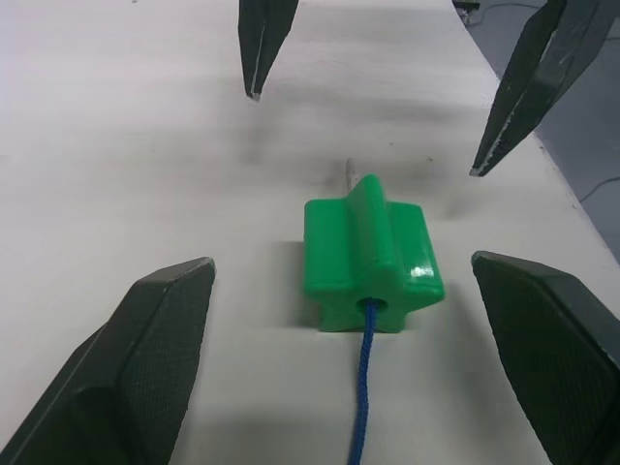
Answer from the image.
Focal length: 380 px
How far is pixel (454, 325) from me, looking through this camera in m? -> About 0.10 metres.
How far is pixel (162, 341) from me, looking through this camera in m? -> About 0.07 metres.
How far is pixel (404, 356) from me, looking through this camera in m? -> About 0.10 metres.
How far is pixel (471, 398) from me, looking through this camera in m? -> About 0.09 metres.
How far is pixel (386, 91) from me, looking through this camera in m? -> About 0.18 metres.
